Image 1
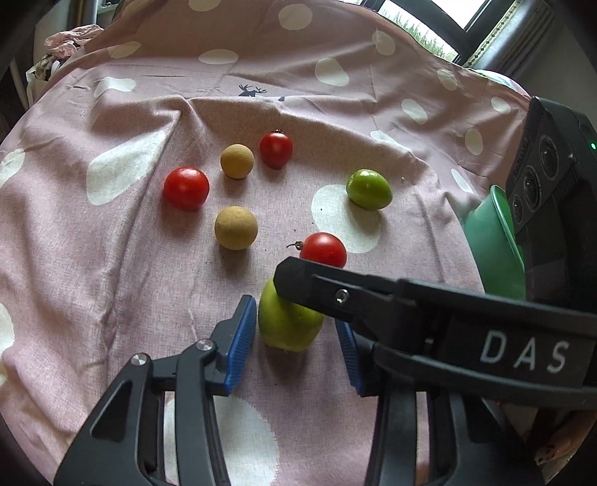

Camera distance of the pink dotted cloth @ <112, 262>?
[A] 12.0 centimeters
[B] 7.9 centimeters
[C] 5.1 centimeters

[B] 7.9 centimeters

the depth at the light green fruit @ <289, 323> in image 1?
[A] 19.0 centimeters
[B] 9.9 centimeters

[B] 9.9 centimeters

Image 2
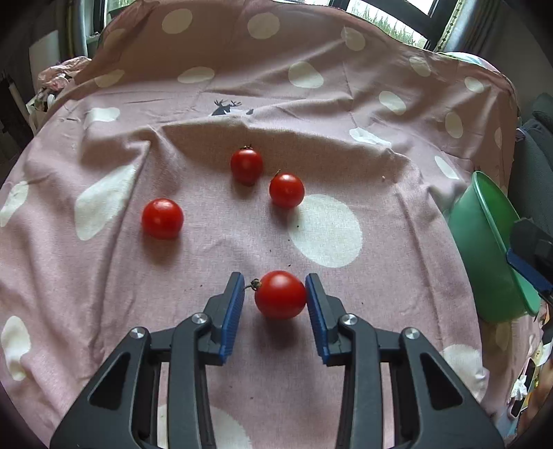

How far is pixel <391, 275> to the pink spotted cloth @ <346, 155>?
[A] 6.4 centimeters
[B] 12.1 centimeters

[B] 12.1 centimeters

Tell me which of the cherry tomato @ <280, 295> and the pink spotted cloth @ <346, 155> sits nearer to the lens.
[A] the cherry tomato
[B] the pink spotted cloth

[A] the cherry tomato

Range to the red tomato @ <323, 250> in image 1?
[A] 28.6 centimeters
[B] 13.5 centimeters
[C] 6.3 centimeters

[B] 13.5 centimeters

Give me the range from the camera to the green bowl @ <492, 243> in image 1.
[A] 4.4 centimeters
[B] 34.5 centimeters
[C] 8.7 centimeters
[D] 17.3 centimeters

[D] 17.3 centimeters

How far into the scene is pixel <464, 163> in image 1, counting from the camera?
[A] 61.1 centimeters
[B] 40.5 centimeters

[B] 40.5 centimeters

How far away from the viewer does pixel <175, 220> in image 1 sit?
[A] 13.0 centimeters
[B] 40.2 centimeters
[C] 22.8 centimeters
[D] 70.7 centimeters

[A] 13.0 centimeters

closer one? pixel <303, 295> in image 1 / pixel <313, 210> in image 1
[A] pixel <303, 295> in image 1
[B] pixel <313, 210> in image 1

[A] pixel <303, 295> in image 1

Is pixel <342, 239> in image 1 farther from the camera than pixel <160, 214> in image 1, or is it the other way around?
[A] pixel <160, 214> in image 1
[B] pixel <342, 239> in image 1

[B] pixel <342, 239> in image 1

